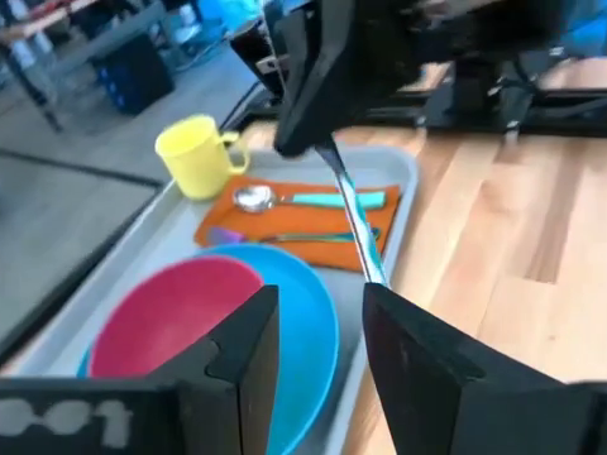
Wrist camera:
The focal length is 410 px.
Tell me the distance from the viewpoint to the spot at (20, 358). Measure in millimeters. 448
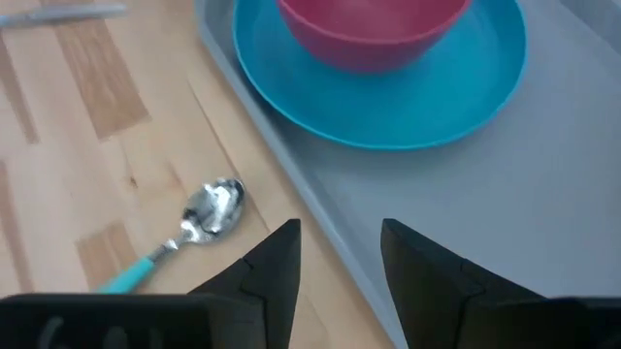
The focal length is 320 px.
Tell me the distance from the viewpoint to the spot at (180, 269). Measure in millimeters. 231
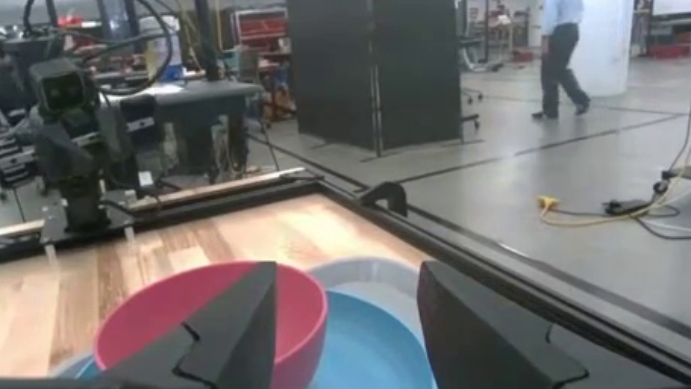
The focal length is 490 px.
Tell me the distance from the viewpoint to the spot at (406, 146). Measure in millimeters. 4482
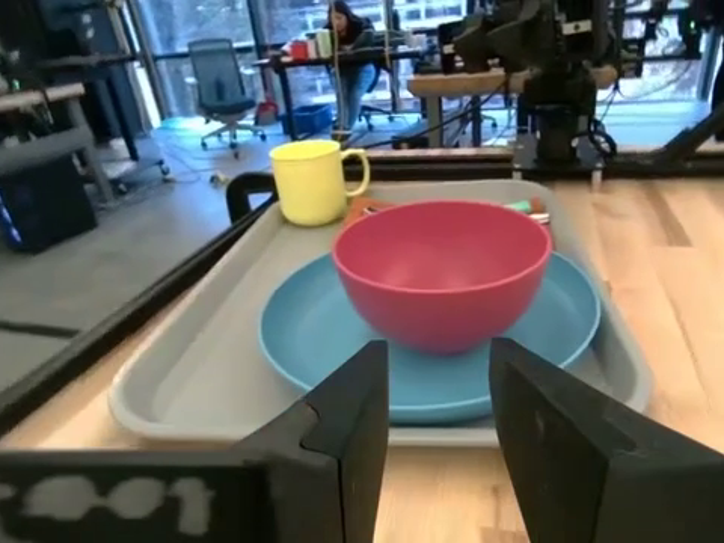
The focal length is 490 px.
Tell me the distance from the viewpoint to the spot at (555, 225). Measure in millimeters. 511
